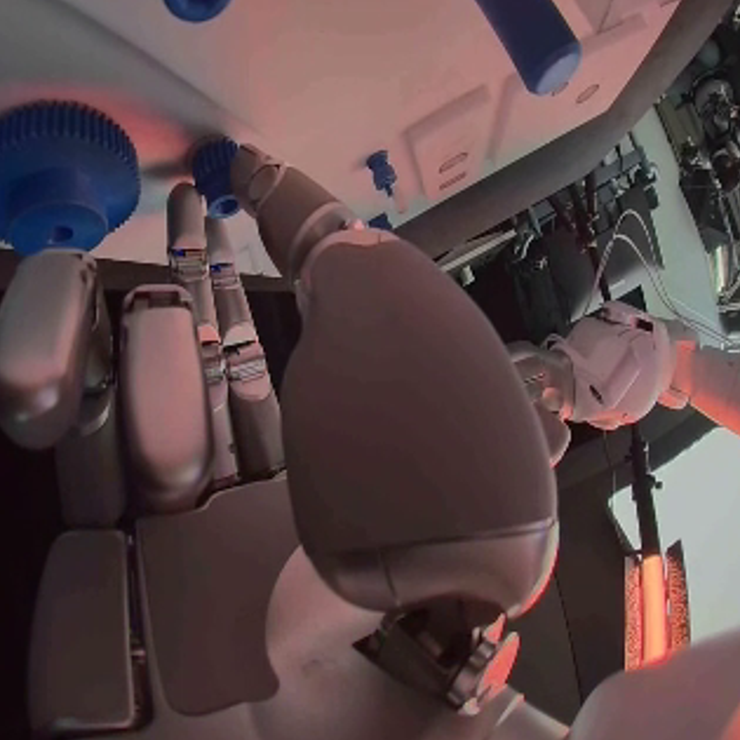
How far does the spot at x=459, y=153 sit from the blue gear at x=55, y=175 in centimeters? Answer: 22.1cm
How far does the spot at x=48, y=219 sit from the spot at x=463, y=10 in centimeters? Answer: 14.8cm
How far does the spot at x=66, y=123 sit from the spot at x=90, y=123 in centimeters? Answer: 0.8cm
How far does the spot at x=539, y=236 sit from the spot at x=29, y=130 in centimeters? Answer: 157.7cm
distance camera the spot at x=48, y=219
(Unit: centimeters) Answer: 5.7cm
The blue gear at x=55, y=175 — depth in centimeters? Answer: 5.3cm
